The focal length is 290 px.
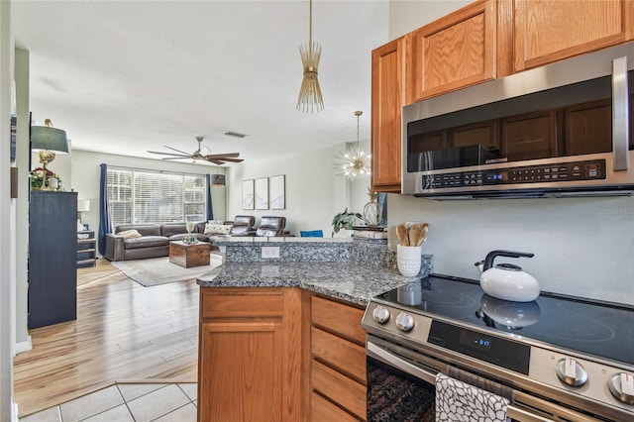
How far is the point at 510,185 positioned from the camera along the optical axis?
111cm

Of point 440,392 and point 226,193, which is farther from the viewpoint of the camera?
point 226,193

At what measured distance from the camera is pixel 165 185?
8.18 m

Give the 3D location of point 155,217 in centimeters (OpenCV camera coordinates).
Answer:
(-449, 18, 795)

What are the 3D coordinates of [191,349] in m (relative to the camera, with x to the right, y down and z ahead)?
(-1.09, 1.21, 2.50)

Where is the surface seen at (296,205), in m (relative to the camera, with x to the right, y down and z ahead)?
(-0.51, -0.14, 7.20)

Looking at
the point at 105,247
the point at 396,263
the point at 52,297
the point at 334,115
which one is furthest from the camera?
the point at 105,247

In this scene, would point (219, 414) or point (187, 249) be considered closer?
point (219, 414)

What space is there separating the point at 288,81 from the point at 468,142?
243 centimetres

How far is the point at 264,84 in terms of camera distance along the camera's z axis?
3.24m

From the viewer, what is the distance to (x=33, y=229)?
2873 mm

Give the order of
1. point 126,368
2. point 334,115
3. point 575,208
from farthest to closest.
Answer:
1. point 334,115
2. point 126,368
3. point 575,208

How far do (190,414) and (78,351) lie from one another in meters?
1.46

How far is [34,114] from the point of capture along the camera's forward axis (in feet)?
13.6

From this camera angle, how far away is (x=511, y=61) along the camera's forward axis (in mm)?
1193

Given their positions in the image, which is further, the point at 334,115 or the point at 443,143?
the point at 334,115

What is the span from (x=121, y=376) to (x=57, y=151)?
236cm

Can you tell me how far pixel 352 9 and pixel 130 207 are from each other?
763cm

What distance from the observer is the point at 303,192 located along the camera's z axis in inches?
277

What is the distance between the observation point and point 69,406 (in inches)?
70.7

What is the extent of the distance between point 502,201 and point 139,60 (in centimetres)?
323

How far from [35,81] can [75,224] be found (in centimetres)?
164

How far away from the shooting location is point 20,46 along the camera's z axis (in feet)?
8.11
